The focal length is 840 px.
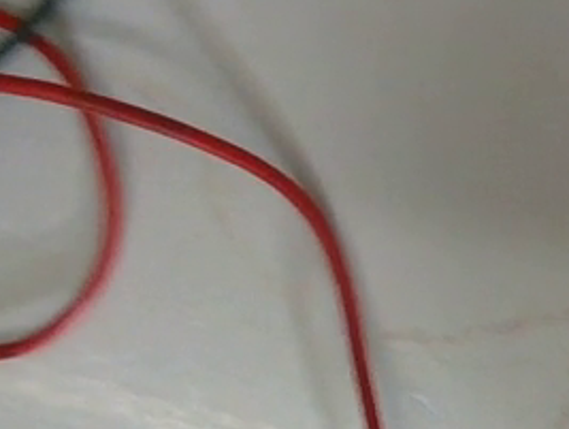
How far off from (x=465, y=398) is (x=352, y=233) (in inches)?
1.46

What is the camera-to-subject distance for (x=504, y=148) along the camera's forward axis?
0.14 metres

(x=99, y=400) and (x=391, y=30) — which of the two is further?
(x=99, y=400)

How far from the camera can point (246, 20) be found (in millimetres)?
150

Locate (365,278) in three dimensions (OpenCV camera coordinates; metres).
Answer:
(0.015, 0.012, 0.153)

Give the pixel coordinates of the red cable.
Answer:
(344,282)

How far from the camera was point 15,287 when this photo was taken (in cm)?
17.0

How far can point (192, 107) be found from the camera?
6.09 inches

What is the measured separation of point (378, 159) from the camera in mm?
148

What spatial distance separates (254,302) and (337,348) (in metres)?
0.02

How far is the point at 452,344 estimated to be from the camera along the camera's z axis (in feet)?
0.50

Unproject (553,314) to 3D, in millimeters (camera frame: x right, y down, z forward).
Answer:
(48, 18, 146)

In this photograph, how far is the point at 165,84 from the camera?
0.509 feet

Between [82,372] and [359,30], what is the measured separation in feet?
0.28

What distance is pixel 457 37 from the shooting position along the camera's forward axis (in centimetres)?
14.1

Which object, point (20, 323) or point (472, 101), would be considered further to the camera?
point (20, 323)

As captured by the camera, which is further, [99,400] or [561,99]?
[99,400]

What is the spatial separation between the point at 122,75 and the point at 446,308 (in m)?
0.07
